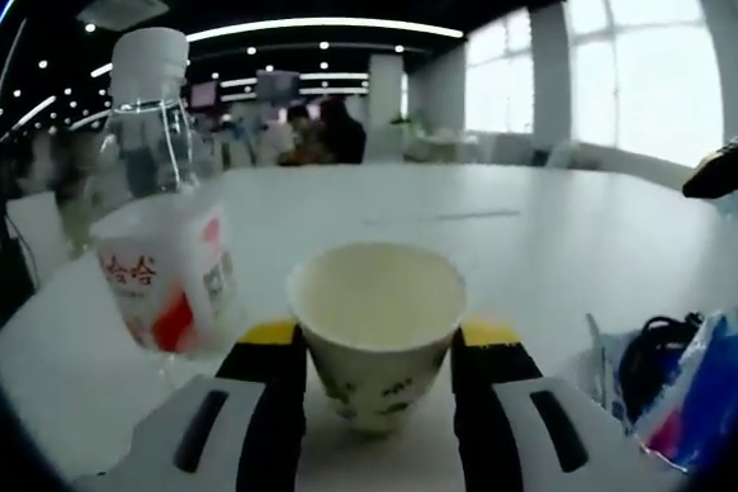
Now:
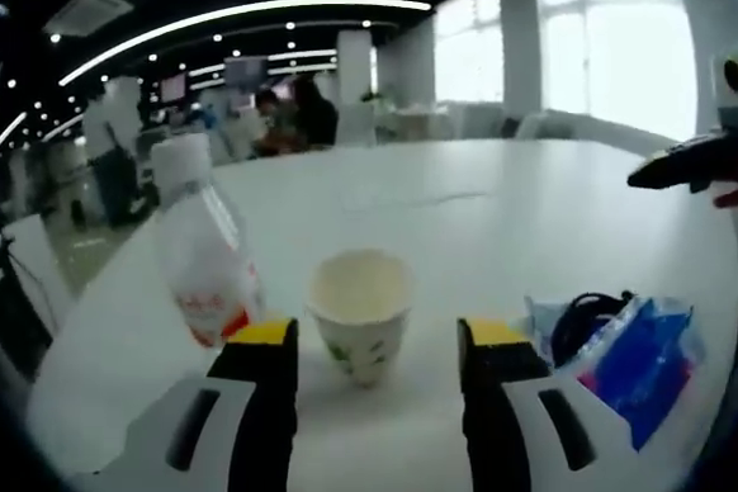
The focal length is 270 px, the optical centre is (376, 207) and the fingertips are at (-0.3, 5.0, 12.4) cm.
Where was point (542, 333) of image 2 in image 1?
[613, 366]
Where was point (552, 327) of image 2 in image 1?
[619, 358]
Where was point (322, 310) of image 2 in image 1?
[312, 319]
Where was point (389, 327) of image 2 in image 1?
[420, 359]
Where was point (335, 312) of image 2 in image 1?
[332, 326]
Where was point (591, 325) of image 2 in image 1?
[661, 354]
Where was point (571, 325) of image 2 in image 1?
[637, 354]
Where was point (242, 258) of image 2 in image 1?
[196, 213]
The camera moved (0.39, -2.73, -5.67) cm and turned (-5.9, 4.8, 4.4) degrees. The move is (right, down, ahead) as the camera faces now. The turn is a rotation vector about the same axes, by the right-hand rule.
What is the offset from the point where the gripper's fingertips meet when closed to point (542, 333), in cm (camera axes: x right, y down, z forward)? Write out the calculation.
Same point in image 1: (613, 366)
Lens distortion: too large to triangulate
Depth: about 16.6 cm
Right of the camera: about 13.1 cm
Down from the camera: about 9.9 cm
From the fingertips = (right, down, depth) - fingertips = (13.1, 9.9, 16.6) - (-0.3, 5.0, 12.4) = (13.4, 4.9, 4.2) cm
Would the fingertips close on that exact spot? no
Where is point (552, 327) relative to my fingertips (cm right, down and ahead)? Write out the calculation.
Same point in image 1: (619, 358)
Lens distortion: too large to triangulate
Depth: about 17.2 cm
Right of the camera: about 14.6 cm
Down from the camera: about 10.0 cm
From the fingertips = (right, down, depth) - fingertips = (14.6, 10.0, 17.2) - (-0.3, 5.0, 12.4) = (14.9, 5.0, 4.8) cm
Would the fingertips close on that exact spot? no
